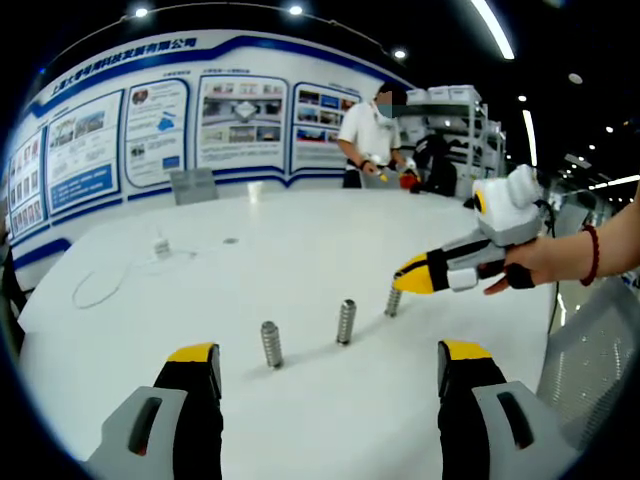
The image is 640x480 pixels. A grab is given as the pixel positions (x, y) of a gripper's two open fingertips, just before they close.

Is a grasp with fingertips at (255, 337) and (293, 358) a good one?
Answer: Yes

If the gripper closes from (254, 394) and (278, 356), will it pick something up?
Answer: No

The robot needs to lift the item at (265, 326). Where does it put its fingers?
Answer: [[252, 351], [292, 345]]

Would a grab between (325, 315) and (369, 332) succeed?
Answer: Yes

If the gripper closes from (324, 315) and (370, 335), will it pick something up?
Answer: Yes

